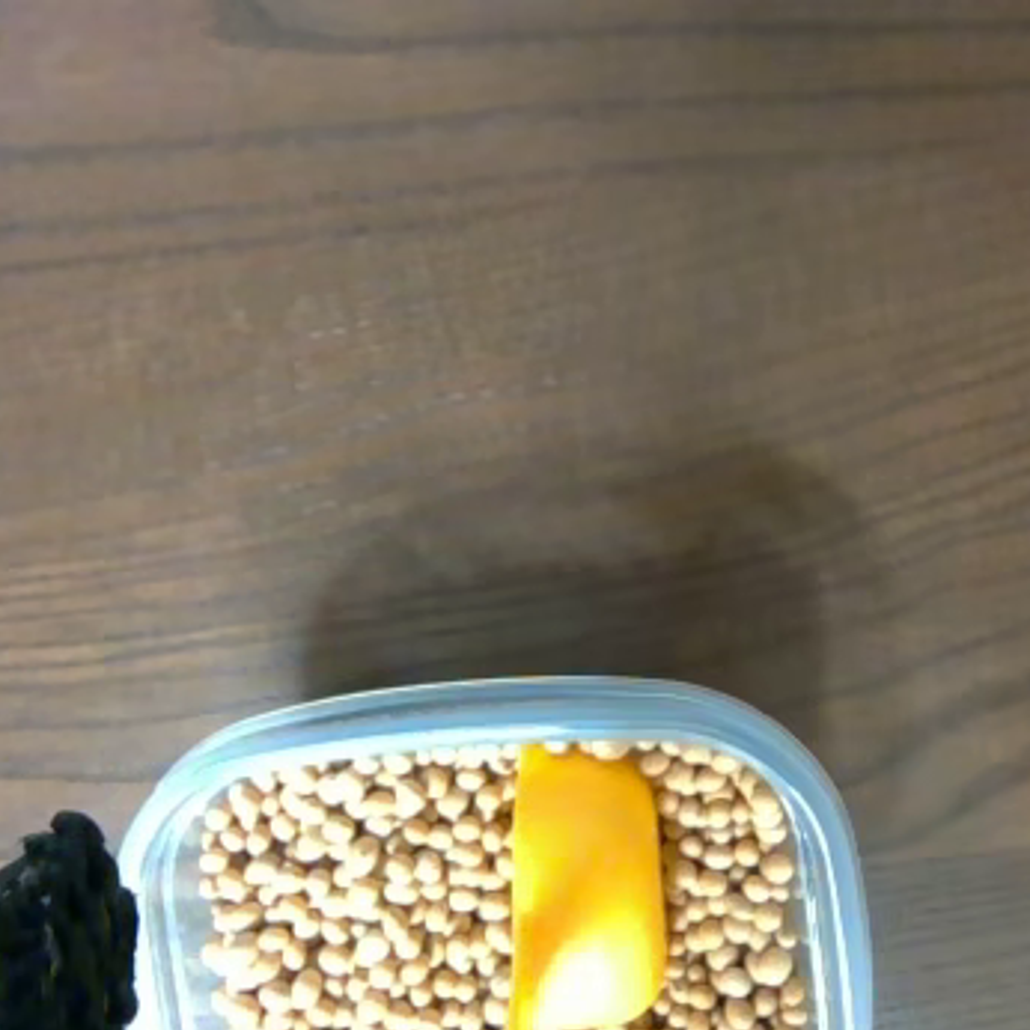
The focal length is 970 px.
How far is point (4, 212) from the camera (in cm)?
27.6
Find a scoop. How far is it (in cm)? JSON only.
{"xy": [590, 903], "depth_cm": 20.6}
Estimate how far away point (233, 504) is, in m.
0.278
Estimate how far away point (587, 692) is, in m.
0.209
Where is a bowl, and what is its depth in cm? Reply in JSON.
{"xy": [537, 709], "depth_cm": 20.7}
